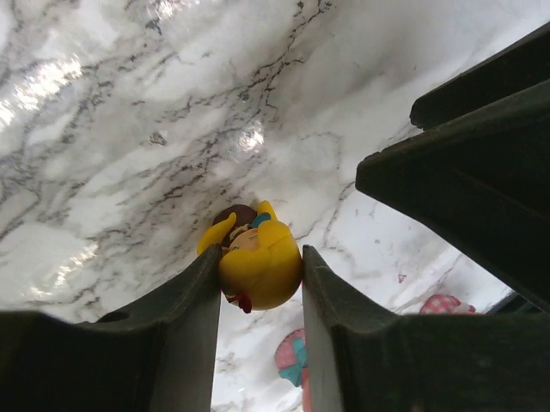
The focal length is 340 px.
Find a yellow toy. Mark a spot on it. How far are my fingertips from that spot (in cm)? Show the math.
Where the fingertips would meet: pixel (262, 252), depth ≈ 14.9 cm
Yellow toy: pixel (256, 262), depth ≈ 12.2 cm
Forward = object depth - fingertip depth = 12.2 - 14.9 = -2.7 cm
Right of the fingertips ≈ -0.1 cm
Down from the fingertips ≈ 0.0 cm
Distance = √(forward² + right² + down²) = √((-2.7)² + (-0.1)² + 0.0²) = 2.7 cm
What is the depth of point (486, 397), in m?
0.03
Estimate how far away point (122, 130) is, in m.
0.14
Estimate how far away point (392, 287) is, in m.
0.24
